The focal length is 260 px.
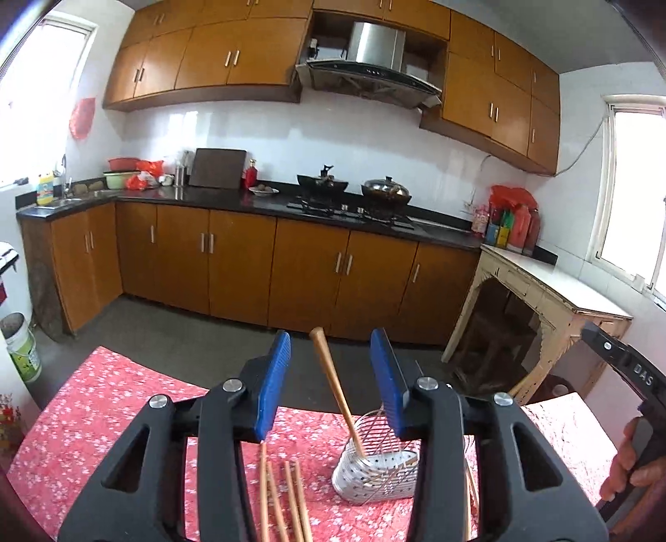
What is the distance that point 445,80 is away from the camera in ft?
3.768

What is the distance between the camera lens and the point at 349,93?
1477 millimetres

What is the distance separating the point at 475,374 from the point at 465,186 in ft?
4.522

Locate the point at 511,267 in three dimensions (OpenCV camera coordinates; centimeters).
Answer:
(84.8, -1.6, 100.1)

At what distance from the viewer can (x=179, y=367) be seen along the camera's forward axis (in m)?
1.066

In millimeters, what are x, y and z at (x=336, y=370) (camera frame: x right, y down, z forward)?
(23, 536, 1322)

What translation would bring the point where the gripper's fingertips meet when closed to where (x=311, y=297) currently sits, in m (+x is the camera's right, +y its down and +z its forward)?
(-0.116, 0.116, 1.297)

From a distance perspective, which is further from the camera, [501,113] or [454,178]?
[454,178]

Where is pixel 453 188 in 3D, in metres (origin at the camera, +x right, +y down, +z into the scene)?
(0.932, -0.634, 1.749)

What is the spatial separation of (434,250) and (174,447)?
143.0cm

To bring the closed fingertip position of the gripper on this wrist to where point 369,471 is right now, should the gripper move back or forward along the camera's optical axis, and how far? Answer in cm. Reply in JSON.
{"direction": "forward", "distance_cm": 7.2}

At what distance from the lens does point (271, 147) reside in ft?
5.379

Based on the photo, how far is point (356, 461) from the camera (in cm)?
21.0

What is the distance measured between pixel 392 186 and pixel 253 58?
1169mm

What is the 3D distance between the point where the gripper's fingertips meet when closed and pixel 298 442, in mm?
288

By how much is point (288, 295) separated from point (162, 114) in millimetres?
1844

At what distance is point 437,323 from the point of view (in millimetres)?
1520

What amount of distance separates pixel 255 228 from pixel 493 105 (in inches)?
67.14

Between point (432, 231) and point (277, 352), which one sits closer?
point (277, 352)

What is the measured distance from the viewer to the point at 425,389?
0.237 feet

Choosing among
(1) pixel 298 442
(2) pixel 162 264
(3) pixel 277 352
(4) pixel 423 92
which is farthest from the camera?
(2) pixel 162 264

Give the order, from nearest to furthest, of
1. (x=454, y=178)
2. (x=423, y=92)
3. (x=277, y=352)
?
(x=277, y=352), (x=423, y=92), (x=454, y=178)

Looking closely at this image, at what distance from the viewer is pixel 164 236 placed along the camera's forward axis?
1.269 m

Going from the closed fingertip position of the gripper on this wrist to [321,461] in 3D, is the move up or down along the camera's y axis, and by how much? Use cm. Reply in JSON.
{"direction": "down", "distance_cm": 23.3}

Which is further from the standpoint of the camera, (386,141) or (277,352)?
(386,141)

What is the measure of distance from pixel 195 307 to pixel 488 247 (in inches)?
70.70

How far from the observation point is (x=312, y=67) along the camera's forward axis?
42.84 inches
